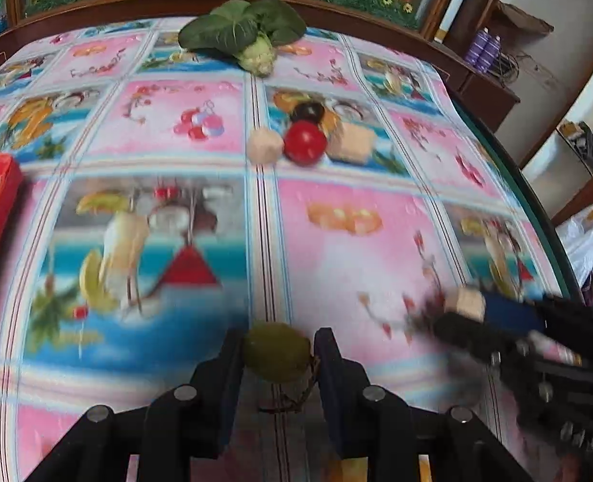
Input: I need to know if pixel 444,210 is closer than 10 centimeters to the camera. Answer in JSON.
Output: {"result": false}
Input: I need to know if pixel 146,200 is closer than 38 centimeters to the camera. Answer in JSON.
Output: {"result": true}
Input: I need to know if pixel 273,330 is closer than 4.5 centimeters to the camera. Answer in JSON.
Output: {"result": false}
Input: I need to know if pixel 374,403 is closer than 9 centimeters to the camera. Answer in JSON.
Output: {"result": true}
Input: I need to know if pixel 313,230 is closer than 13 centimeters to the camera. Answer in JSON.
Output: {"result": false}
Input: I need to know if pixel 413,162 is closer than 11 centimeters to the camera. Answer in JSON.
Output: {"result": false}
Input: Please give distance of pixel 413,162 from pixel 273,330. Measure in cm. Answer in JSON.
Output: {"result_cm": 22.5}
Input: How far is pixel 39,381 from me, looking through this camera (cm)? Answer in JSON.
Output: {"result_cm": 8.9}
